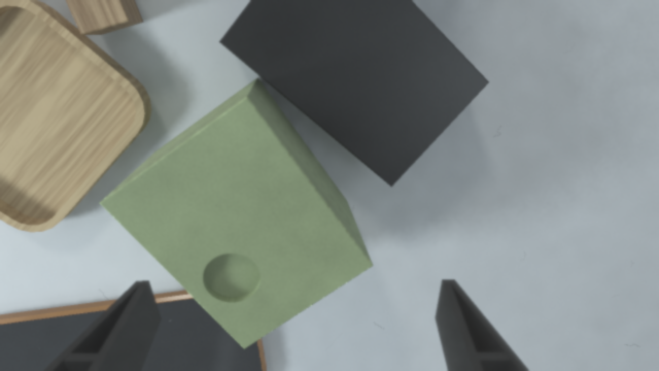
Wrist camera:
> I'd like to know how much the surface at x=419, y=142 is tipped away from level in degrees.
0°.
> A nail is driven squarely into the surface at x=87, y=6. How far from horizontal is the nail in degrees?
90°.
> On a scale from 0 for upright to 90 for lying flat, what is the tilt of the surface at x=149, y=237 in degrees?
90°.
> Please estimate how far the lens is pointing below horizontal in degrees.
69°.
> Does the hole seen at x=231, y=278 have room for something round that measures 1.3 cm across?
Yes.
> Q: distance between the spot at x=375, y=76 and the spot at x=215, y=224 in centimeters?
9.1 cm.
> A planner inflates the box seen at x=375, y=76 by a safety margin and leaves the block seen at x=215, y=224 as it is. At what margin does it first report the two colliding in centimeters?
0.4 cm.
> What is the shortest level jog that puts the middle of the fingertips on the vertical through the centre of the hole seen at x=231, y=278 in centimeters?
3.2 cm.
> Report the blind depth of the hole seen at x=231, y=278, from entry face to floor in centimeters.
0.4 cm.
